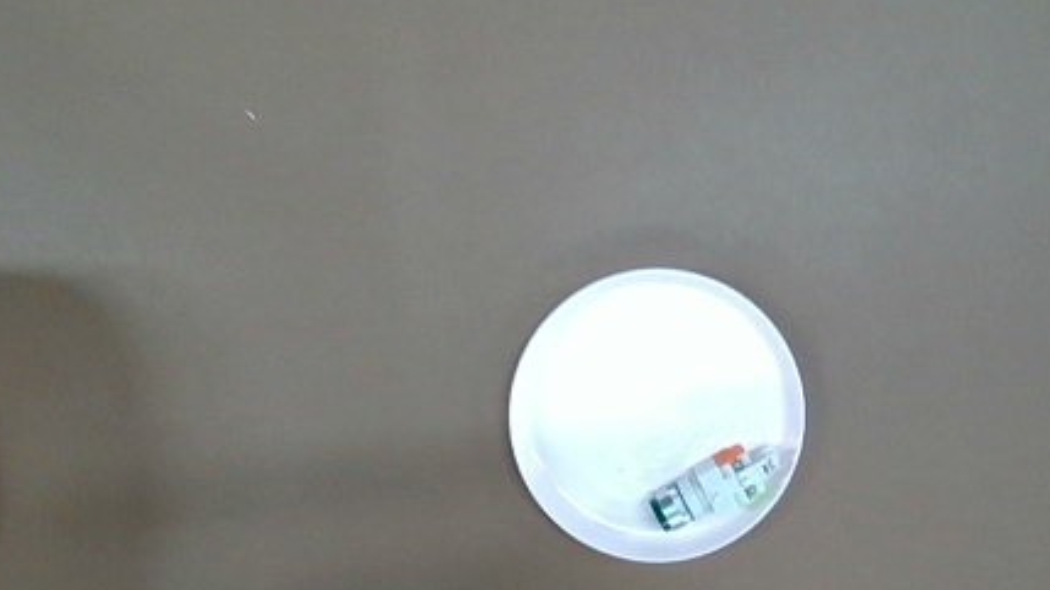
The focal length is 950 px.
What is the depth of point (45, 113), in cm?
59.7
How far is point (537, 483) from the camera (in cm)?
60.6
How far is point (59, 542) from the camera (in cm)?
63.1
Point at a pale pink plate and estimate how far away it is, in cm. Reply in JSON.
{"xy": [610, 397], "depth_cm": 60.7}
